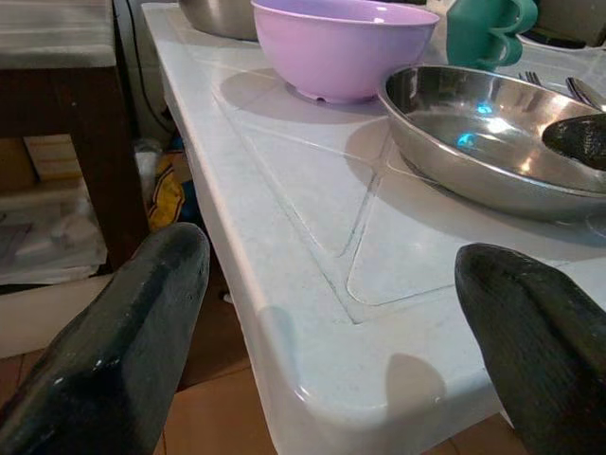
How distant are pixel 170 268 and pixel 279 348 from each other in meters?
0.059

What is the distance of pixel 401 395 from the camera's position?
0.362ft

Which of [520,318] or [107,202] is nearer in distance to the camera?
[520,318]

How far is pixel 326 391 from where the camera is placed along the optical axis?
0.363ft

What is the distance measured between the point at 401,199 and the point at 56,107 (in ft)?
1.278

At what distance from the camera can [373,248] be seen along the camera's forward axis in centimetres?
16.4

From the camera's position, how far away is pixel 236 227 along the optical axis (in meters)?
0.170

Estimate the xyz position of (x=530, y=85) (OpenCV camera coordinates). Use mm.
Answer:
(158, -99, 271)

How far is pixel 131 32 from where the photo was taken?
3.049ft

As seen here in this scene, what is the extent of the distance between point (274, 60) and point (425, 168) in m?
0.156

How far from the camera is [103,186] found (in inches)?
18.86

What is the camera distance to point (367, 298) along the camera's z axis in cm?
14.1

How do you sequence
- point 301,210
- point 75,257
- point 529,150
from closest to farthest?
point 301,210, point 529,150, point 75,257

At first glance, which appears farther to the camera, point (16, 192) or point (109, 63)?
point (16, 192)

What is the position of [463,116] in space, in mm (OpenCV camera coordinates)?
(112, -79, 277)

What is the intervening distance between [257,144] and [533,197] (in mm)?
153

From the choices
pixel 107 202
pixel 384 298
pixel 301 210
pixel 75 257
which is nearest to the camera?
pixel 384 298

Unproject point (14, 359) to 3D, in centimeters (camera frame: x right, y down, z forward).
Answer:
(-65.2, 29.9, 85.2)

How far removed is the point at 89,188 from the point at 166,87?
19.4 cm

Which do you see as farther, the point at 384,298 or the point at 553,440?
the point at 384,298

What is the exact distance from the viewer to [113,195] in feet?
1.610

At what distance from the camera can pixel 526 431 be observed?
0.234ft

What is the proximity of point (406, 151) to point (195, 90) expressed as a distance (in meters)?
0.187
